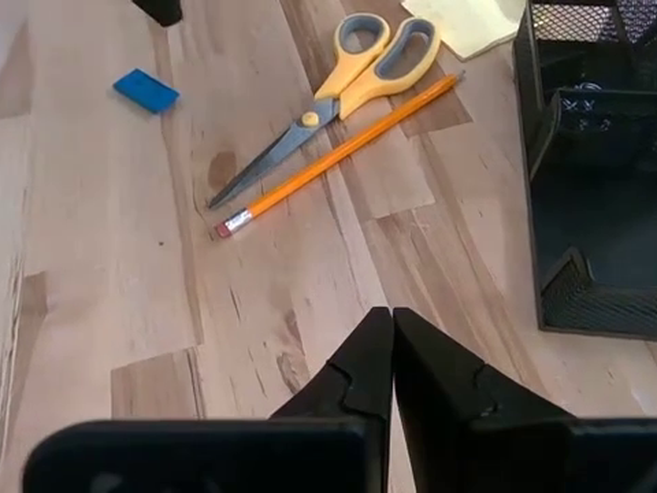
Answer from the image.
Which of the spot at pixel column 397, row 26 or the spot at pixel column 219, row 295 is the shorter distance from the camera? Format: JSON Answer: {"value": "spot at pixel column 219, row 295"}
For my depth test, please say which of the spot at pixel column 80, row 356 and the spot at pixel column 6, row 108 is the farther object. Format: JSON Answer: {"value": "spot at pixel column 6, row 108"}
what depth is the spot at pixel column 567, row 184 at
Report lengths in millimeters. No need to be exact. Format: JSON Answer: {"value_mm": 231}
